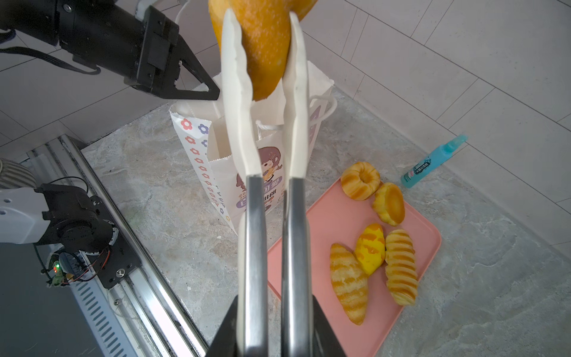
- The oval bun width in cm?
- 6.4 cm or so.
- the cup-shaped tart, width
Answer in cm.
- 7.3 cm wide.
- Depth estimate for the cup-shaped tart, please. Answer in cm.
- 45.8 cm, roughly.
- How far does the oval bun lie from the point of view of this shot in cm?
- The oval bun sits about 42.7 cm away.
